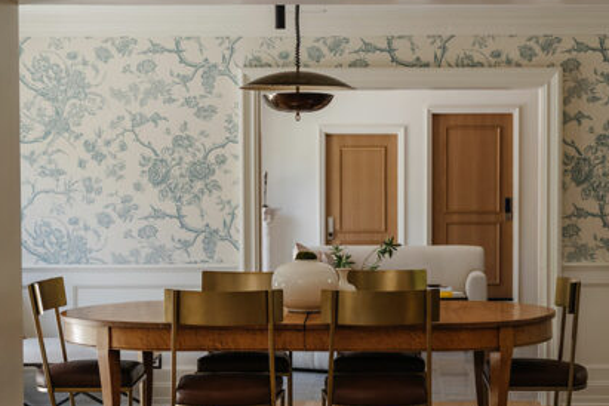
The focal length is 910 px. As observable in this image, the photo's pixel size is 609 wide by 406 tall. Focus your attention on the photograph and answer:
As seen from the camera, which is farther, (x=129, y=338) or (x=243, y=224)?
(x=243, y=224)

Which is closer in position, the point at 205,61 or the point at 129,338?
the point at 129,338

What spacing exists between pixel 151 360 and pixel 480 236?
599 centimetres

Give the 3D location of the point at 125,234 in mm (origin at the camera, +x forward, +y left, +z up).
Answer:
(6207, 1188, -217)

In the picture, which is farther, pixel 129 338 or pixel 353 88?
pixel 353 88

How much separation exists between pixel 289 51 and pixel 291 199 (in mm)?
4305

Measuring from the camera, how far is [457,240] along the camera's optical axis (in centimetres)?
1004

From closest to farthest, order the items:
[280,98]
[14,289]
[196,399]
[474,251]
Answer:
[14,289], [196,399], [280,98], [474,251]

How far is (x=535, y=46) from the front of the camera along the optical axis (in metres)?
5.93

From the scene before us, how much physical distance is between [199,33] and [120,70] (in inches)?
22.7

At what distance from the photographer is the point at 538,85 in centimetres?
587

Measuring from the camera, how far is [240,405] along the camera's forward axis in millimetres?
3947

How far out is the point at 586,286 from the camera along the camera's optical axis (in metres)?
5.84

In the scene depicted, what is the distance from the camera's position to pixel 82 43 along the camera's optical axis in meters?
6.22

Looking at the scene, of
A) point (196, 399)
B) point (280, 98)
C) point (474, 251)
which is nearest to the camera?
point (196, 399)

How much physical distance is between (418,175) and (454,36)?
164 inches

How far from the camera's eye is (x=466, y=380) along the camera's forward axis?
21.8 ft

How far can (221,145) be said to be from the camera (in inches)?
243

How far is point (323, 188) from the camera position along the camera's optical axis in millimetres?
10171

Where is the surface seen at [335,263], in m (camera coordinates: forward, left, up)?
(7.09, -0.24, -0.47)

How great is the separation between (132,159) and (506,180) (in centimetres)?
508

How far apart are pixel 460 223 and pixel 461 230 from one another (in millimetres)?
84

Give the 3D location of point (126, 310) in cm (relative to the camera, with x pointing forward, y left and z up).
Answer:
(454, 87, -53)
